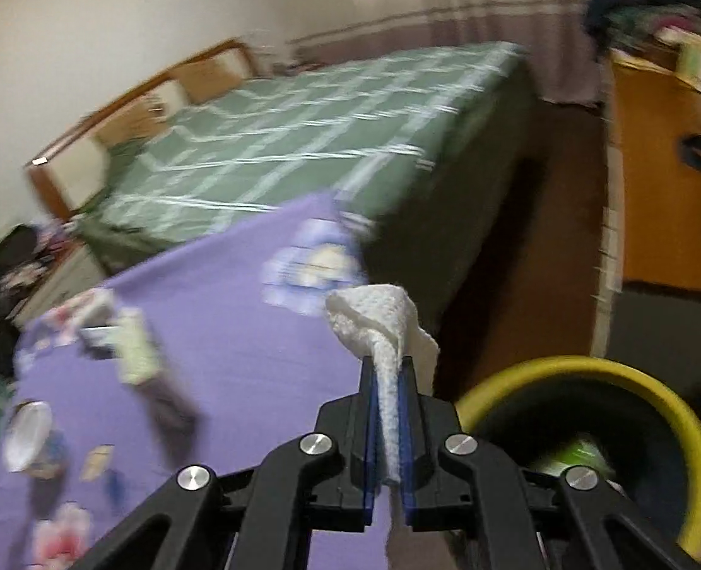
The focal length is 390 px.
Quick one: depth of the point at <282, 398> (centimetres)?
30.6
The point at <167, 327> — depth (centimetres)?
43.1
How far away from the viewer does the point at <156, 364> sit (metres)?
0.280
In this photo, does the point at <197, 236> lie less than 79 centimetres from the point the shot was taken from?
no
